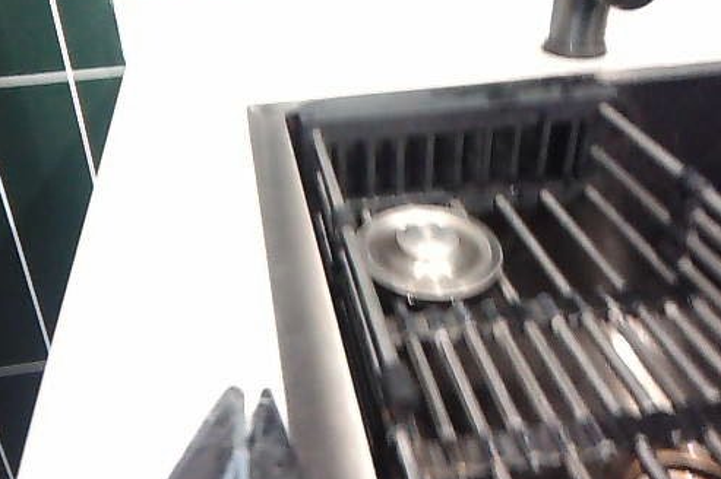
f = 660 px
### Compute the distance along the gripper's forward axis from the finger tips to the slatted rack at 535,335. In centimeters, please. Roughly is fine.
Roughly 19 centimeters

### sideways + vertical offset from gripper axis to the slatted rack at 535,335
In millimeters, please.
Right by 123 millimeters, down by 174 millimeters

